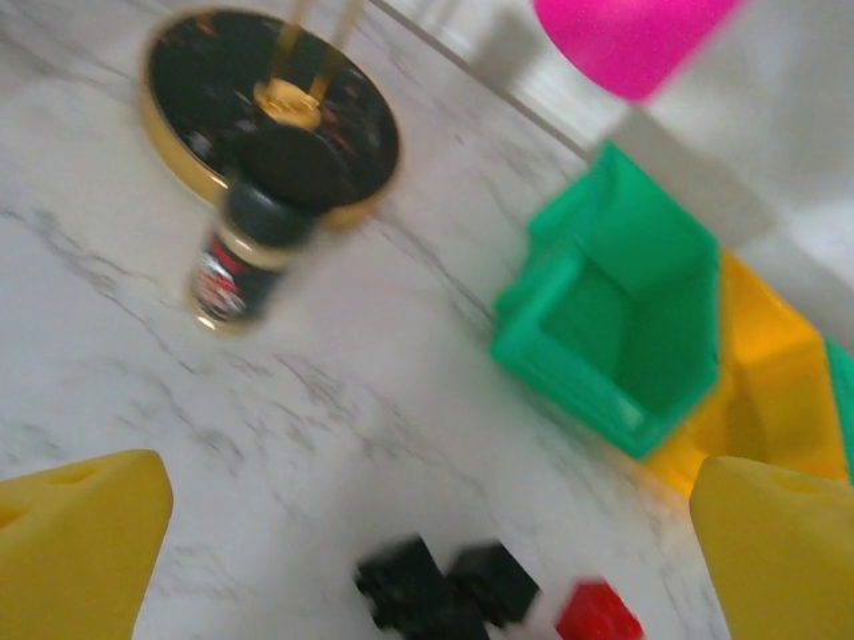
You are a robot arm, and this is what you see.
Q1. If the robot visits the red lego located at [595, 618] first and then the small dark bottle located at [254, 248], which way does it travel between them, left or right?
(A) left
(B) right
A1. A

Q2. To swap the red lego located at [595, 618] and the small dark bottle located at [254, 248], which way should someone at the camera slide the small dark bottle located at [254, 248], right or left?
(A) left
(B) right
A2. B

